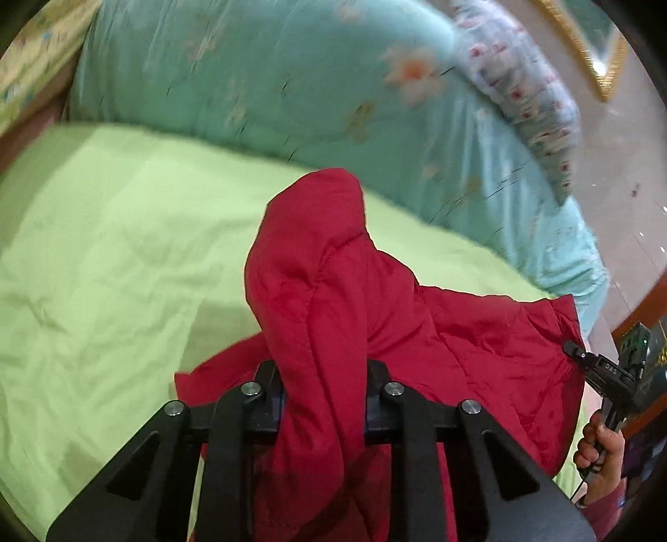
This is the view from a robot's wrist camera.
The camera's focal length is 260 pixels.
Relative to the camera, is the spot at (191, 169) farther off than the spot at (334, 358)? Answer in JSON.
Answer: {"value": true}
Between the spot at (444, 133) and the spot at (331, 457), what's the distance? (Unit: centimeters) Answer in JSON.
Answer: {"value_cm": 44.7}
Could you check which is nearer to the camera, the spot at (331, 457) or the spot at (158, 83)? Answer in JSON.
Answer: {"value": "spot at (331, 457)"}
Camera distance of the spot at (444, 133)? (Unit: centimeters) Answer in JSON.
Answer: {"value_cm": 34.5}
